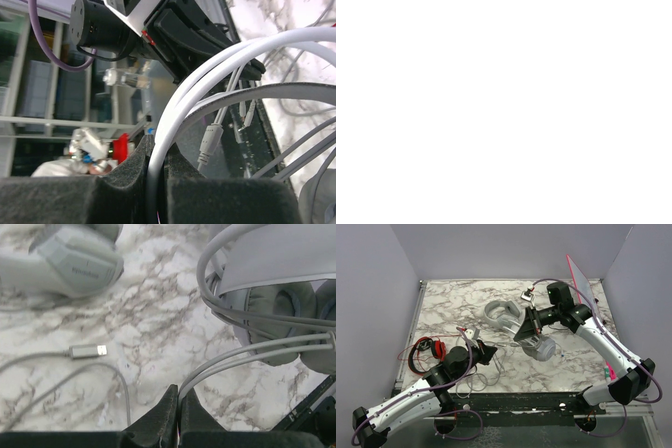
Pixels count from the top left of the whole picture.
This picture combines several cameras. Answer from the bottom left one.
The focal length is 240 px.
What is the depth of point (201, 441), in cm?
3.3
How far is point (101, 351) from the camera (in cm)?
34.1
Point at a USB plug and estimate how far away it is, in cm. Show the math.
Position in the image: (88, 351)
Opposite edges: (70, 352), (106, 349)
Size in the image = √((106 - 70)² + (352 - 349)²) = 36 px
Actual size ≈ 4.7 cm
Depth = focal length × actual size / size in the image = 240 × 4.7 / 36 = 31.3 cm
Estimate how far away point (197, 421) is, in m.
0.09
